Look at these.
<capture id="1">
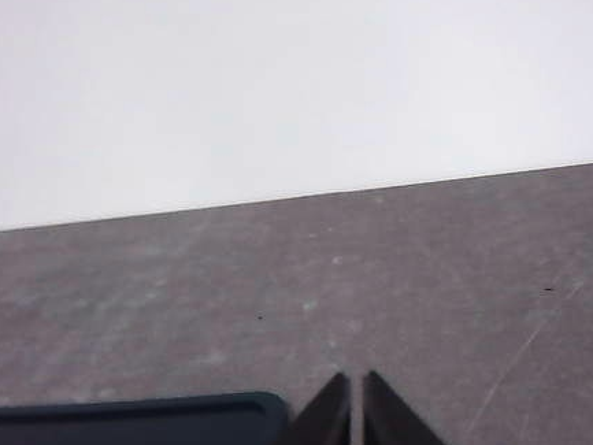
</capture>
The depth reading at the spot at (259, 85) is seven hundred sixteen millimetres.
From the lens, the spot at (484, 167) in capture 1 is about seven hundred fifteen millimetres away.
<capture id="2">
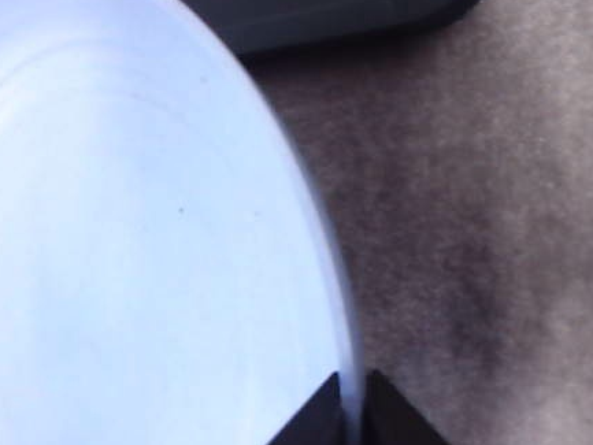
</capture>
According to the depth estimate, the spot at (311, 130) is one hundred ninety-two millimetres from the camera.
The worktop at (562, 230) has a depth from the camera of one hundred forty-four millimetres.
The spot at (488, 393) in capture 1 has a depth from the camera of three hundred fifty-nine millimetres.
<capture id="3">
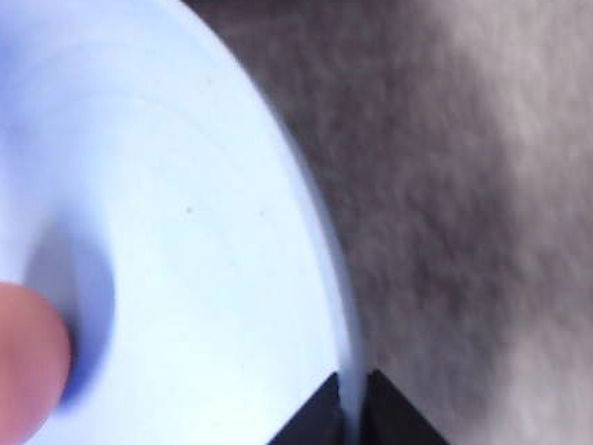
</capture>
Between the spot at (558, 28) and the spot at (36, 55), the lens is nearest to the spot at (558, 28).
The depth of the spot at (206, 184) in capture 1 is seven hundred seventy millimetres.
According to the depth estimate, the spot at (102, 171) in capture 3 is one hundred seventy-nine millimetres from the camera.
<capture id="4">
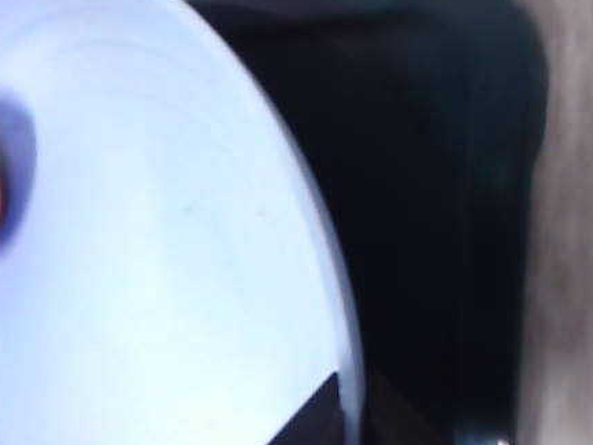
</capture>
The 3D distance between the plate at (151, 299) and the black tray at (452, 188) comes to eighty-seven millimetres.
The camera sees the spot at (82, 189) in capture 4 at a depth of one hundred seventy-seven millimetres.
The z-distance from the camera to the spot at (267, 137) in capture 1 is seven hundred thirty-eight millimetres.
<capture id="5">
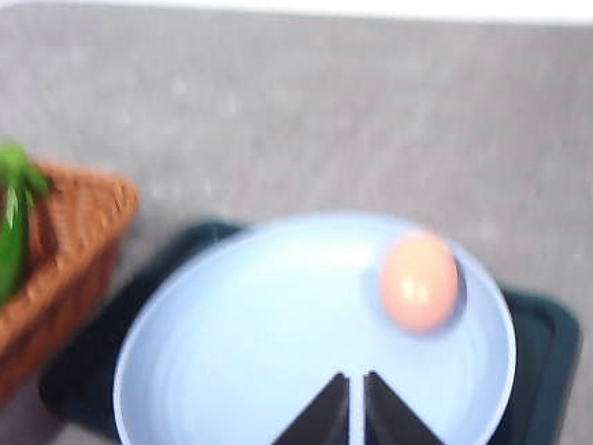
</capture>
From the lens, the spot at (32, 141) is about six hundred millimetres away.
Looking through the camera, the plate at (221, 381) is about three hundred thirty-two millimetres away.
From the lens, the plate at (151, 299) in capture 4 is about one hundred sixty-seven millimetres away.
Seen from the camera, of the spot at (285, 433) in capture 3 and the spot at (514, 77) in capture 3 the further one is the spot at (514, 77) in capture 3.
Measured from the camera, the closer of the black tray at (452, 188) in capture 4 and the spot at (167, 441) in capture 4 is the black tray at (452, 188) in capture 4.
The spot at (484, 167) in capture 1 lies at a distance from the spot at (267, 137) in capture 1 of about two hundred fifty-seven millimetres.
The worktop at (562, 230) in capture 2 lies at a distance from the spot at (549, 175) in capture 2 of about fourteen millimetres.
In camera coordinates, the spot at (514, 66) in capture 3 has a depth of one hundred thirty-three millimetres.
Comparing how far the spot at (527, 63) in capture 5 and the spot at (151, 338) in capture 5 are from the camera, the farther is the spot at (527, 63) in capture 5.
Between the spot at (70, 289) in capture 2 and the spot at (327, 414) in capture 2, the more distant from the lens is the spot at (70, 289) in capture 2.
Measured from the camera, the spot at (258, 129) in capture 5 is five hundred fifty-three millimetres away.
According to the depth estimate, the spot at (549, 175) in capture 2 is one hundred forty-six millimetres from the camera.
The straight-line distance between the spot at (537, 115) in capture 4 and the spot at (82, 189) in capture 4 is one hundred twenty-two millimetres.
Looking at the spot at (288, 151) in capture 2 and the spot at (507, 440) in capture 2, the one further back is the spot at (507, 440) in capture 2.
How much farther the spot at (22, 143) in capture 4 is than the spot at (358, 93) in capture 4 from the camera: fifty-four millimetres.
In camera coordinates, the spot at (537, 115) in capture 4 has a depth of one hundred twelve millimetres.
